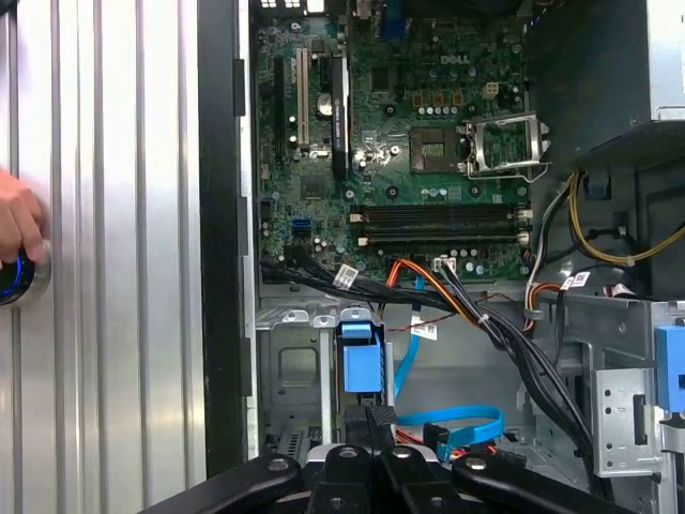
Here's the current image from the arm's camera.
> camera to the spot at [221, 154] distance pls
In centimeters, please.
Somewhere near 22.4 centimeters.
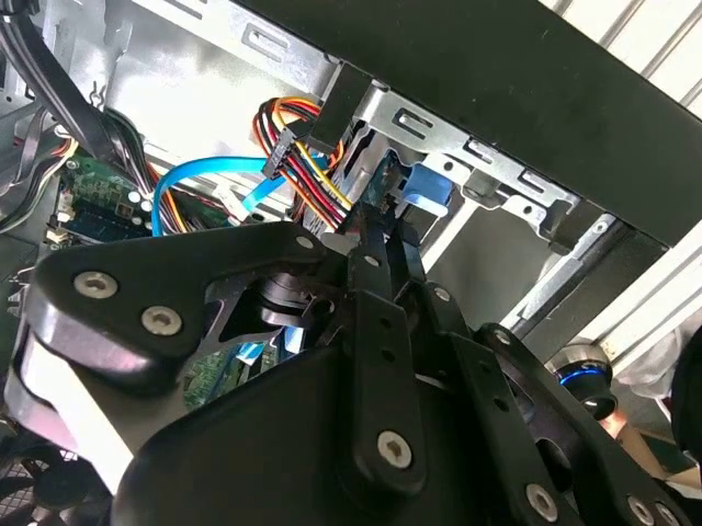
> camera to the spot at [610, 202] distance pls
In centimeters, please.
Somewhere near 13.9 centimeters.
